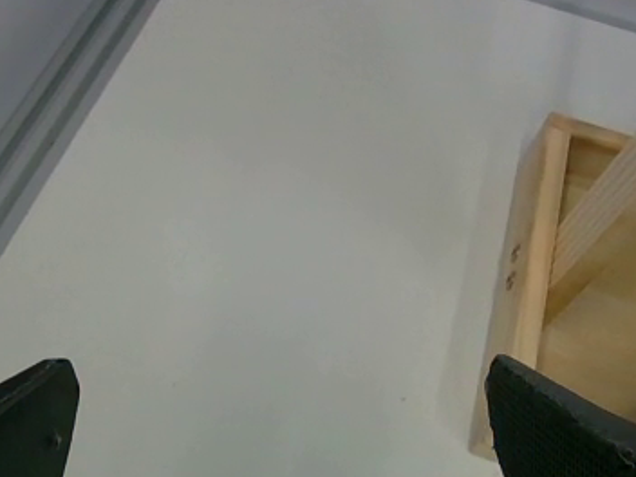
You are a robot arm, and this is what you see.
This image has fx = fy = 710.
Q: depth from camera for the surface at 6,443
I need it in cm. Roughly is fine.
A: Approx. 11 cm.
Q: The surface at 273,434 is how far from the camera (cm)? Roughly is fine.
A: Approx. 40 cm.
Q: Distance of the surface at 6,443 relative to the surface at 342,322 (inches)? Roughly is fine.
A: Approx. 14 in.
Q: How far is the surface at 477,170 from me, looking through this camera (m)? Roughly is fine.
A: Approx. 0.53 m.
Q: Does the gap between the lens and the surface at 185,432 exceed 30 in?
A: No.
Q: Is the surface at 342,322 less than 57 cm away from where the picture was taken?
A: Yes.
